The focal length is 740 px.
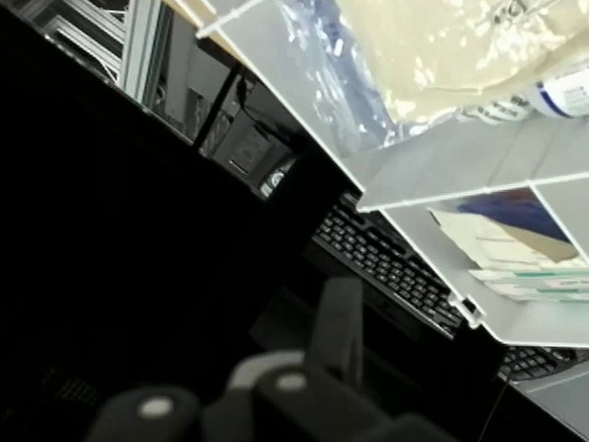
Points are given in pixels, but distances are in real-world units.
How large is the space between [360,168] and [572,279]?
0.099 m

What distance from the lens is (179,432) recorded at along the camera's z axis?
104mm

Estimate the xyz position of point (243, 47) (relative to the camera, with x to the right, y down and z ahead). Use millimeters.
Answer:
(-18, -65, 284)

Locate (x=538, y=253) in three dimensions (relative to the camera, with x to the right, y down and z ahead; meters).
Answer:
(0.095, 0.013, 0.279)

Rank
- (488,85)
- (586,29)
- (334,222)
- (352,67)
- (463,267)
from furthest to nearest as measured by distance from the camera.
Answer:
1. (334,222)
2. (463,267)
3. (352,67)
4. (488,85)
5. (586,29)

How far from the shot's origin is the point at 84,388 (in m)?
0.765

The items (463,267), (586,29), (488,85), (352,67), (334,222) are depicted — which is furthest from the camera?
(334,222)

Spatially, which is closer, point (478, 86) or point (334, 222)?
point (478, 86)

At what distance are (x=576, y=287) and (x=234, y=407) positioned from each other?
0.718ft

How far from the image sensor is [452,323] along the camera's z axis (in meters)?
0.867

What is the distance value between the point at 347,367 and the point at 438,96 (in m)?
0.136

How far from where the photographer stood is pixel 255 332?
32.06 inches

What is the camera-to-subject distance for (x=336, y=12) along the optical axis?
0.264 m

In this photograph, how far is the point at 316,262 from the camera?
32.77 inches

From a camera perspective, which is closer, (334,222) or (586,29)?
(586,29)

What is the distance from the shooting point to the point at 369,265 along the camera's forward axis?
890 millimetres

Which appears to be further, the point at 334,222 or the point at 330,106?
the point at 334,222

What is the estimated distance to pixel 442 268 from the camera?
0.329m

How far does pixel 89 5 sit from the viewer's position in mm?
2211

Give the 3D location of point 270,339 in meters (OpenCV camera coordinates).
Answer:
(-0.024, 0.128, 0.815)

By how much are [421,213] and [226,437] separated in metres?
0.213

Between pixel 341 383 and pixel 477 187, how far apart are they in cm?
14.1
